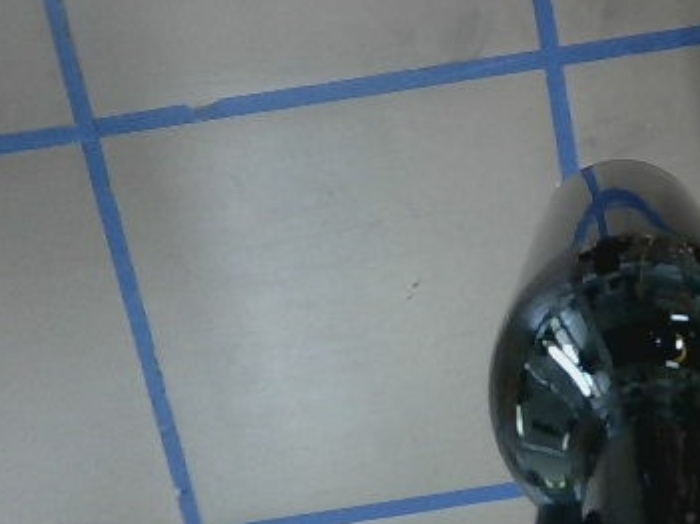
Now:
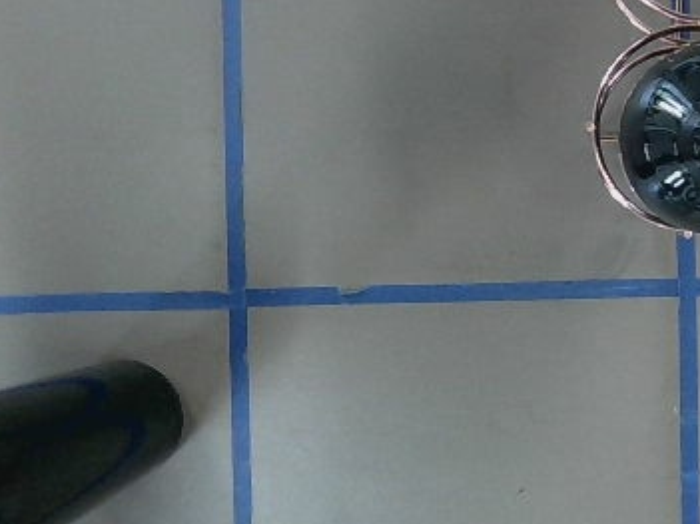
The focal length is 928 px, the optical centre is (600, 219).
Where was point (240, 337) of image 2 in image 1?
[99, 170]
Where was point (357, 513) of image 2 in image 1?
[256, 327]
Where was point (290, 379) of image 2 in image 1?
[159, 206]
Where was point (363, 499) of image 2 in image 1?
[259, 313]
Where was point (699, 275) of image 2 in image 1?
[562, 44]
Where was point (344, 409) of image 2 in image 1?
[220, 228]
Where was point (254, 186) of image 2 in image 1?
[75, 8]
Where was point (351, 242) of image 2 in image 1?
[191, 55]
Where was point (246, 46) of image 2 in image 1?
out of view
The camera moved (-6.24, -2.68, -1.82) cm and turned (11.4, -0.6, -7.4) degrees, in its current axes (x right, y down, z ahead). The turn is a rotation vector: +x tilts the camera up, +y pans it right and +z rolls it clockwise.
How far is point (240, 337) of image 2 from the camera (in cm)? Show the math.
Match in image 1: (99, 170)
Lens distortion: small
Without the rotation = (99, 170) rotated by (-11.4, 0.6, 7.4) degrees = (109, 291)
Disparity in x = 109 - 240 = -131 px
Pixels from centre = 109 - 600 = -491 px
Depth = (focal length * move right - pixels from centre * move ahead) / disparity = (928 * (-6.24) - (-491) * (-1.82)) / (-131) = (-5790.72 - 893.62) / (-131) = -6684.34 / (-131) = 51.0 cm
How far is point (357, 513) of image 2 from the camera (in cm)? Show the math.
Match in image 1: (256, 327)
Lens distortion: small
Without the rotation = (256, 327) rotated by (-11.4, 0.6, 7.4) degrees = (230, 472)
Disparity in x = 230 - 357 = -127 px
Pixels from centre = 230 - 600 = -370 px
Depth = (focal length * move right - pixels from centre * move ahead) / disparity = (928 * (-6.24) - (-370) * (-1.82)) / (-127) = (-5790.72 - 673.4) / (-127) = -6464.12 / (-127) = 50.9 cm
